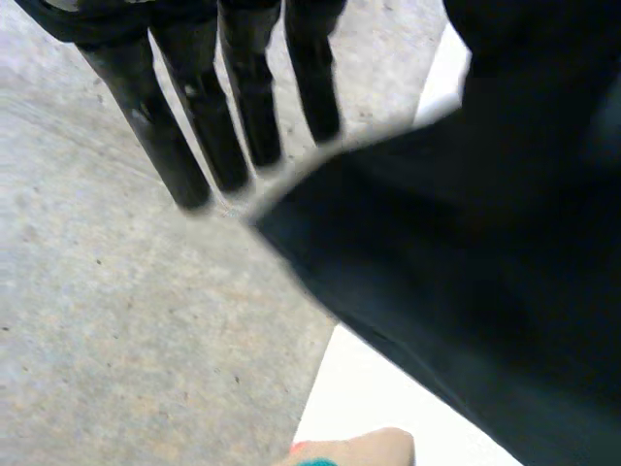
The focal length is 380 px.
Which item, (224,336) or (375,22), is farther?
(375,22)

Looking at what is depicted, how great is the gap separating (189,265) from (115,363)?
0.147m

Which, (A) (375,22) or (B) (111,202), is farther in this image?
(A) (375,22)

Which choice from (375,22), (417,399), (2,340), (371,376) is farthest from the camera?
(375,22)

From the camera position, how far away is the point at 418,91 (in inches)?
24.32

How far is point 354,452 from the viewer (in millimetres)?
262

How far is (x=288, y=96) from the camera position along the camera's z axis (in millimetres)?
562

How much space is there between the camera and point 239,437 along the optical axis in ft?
1.595

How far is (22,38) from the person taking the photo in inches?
19.12

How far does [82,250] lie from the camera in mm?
470

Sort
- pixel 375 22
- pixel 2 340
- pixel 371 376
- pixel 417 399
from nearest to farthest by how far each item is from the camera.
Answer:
pixel 417 399 → pixel 371 376 → pixel 2 340 → pixel 375 22

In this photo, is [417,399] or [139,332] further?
[139,332]

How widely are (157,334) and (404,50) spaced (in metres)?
0.569

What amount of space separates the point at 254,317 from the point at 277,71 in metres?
0.359

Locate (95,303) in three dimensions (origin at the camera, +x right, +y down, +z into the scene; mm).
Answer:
(-266, 83, 466)

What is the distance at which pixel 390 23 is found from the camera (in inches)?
24.51

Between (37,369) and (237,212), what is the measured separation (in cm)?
30.1

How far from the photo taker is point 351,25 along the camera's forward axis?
604 millimetres

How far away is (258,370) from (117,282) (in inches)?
8.33

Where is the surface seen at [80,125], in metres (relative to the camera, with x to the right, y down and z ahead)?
(-0.299, -0.143, 0.488)

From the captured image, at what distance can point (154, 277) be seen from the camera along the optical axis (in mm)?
487

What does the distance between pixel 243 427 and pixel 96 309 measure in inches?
9.34

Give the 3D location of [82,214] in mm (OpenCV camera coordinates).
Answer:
(-287, -28, 476)
